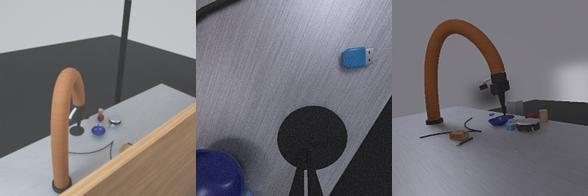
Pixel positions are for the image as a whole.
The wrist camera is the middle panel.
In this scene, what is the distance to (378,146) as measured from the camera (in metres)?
1.028

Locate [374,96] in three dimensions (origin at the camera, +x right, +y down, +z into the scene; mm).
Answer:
(105, -2, 141)

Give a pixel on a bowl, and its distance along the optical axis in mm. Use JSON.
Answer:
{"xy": [208, 174], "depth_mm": 174}

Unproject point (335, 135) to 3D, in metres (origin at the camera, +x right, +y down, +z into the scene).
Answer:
(0.056, 0.050, 0.151)

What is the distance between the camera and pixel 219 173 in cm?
17.3

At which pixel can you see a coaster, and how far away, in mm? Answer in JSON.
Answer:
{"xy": [312, 135], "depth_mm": 153}

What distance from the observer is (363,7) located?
4.80 inches

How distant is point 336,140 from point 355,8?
6.24 inches

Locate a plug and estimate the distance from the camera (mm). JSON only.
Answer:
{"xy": [357, 57], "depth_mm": 124}

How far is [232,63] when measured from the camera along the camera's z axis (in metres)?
0.144

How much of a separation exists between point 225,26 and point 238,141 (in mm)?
140

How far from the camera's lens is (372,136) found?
101.1 centimetres

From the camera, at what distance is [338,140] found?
152 mm

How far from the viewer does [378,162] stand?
1062 mm

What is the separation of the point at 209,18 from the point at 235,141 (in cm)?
14.7

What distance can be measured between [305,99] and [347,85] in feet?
0.182

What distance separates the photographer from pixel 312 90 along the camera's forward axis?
145 mm
